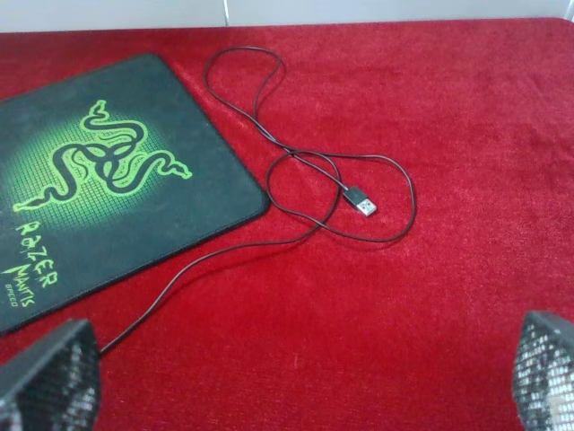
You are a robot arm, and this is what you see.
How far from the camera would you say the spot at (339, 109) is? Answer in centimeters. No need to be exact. About 54 cm.
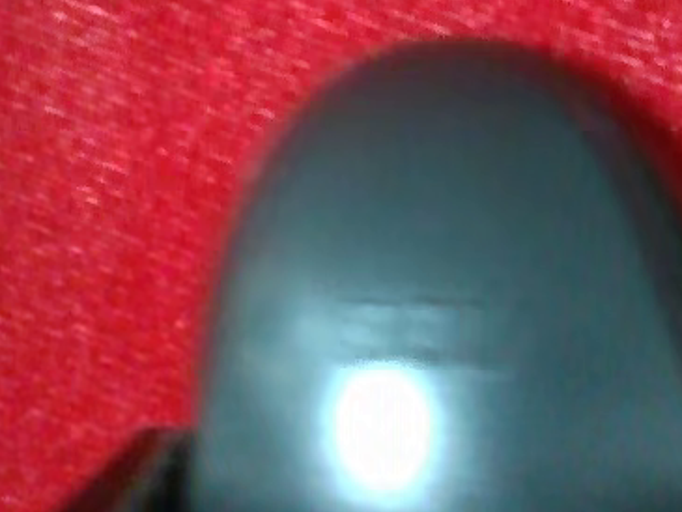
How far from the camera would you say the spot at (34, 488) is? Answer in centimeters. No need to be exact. About 11 cm.
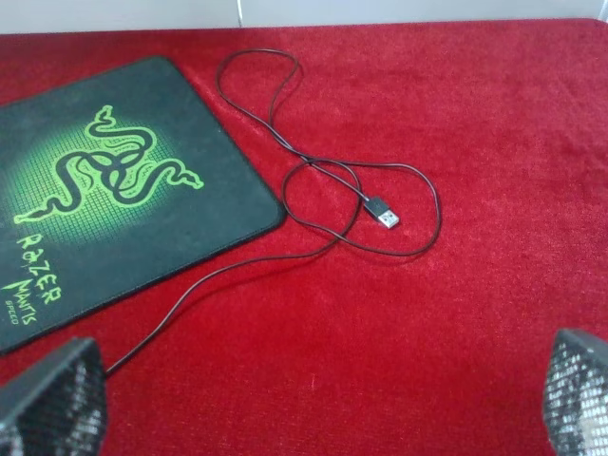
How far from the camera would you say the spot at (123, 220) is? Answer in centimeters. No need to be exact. About 47 cm.
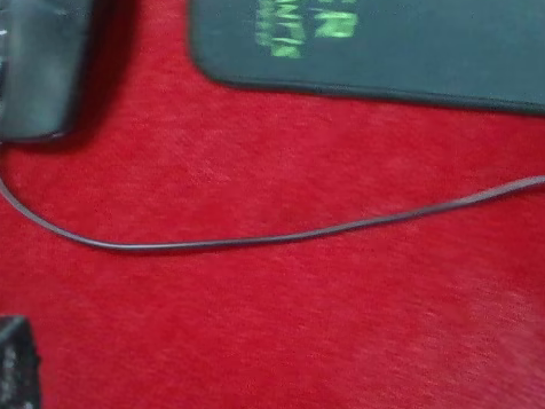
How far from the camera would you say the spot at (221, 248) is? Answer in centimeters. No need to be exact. About 29 cm.
